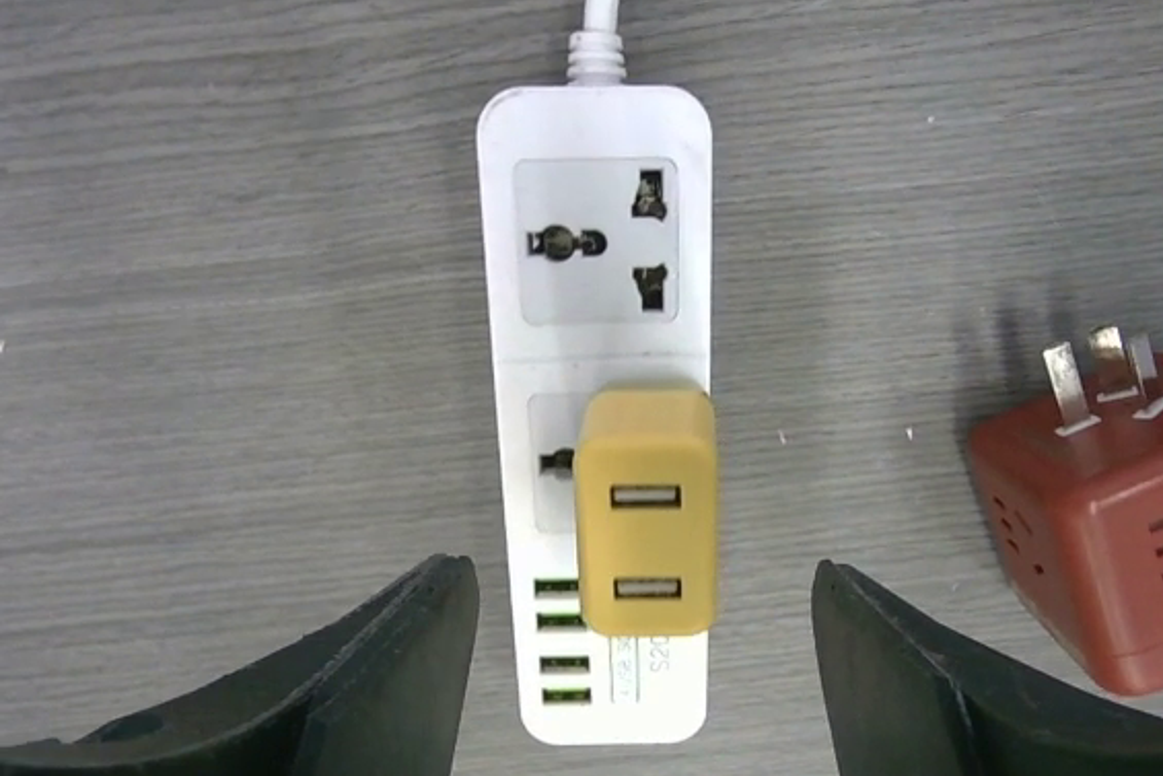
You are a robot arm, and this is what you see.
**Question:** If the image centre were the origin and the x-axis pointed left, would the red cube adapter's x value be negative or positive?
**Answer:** Negative.

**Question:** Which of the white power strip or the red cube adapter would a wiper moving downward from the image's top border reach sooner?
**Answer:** The white power strip.

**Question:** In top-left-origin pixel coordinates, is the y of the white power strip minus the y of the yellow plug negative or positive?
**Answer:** Negative.

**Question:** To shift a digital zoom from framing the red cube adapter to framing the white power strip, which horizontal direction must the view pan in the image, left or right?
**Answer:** Left.

